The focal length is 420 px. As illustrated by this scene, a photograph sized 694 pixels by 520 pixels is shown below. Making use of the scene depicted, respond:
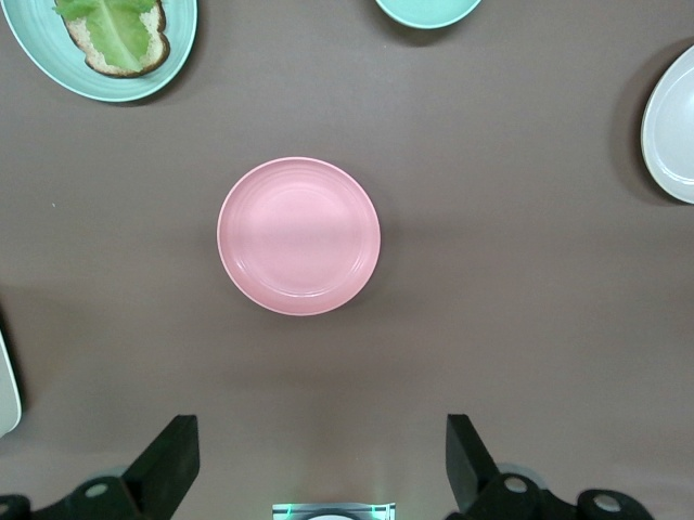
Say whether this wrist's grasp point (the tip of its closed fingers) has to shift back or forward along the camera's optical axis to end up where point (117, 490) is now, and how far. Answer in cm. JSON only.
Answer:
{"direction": "back", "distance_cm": 6.0}

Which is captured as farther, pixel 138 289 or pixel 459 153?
pixel 138 289

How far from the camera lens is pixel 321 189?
0.519 meters

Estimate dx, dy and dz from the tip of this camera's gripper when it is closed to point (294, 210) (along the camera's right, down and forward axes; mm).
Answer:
(-60, -130, 363)

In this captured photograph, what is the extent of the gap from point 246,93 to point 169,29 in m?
0.105

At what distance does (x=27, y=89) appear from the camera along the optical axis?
48.1 centimetres

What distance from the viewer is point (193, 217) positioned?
0.528 meters

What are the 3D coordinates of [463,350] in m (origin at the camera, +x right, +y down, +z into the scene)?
(0.158, 0.120, 0.588)

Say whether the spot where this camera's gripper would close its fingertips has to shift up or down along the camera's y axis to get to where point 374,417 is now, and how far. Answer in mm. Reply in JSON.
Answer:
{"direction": "down", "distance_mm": 163}

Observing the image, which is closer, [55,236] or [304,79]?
[304,79]

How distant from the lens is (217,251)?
54.2 cm

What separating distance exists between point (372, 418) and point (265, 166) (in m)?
0.388

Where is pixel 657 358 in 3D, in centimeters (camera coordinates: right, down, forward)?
(44.1, 13.4, 59.7)

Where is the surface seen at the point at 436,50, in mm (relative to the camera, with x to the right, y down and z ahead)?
(98, -245, 478)

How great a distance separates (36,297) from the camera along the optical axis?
553mm

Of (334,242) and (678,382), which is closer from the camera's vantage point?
(334,242)

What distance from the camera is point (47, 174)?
20.03 inches

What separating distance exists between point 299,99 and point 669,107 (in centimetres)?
43.4

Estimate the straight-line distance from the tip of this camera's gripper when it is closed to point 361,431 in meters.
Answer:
0.496

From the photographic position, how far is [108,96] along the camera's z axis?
47.4cm

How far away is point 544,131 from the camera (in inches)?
19.89

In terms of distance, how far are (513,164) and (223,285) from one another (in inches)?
15.74

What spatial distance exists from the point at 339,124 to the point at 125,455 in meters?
0.576

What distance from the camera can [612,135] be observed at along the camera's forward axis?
1.666 feet

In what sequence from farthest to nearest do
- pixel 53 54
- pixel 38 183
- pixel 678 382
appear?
pixel 678 382, pixel 38 183, pixel 53 54

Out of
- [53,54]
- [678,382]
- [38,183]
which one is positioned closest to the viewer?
[53,54]

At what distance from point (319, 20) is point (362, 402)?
0.498 meters
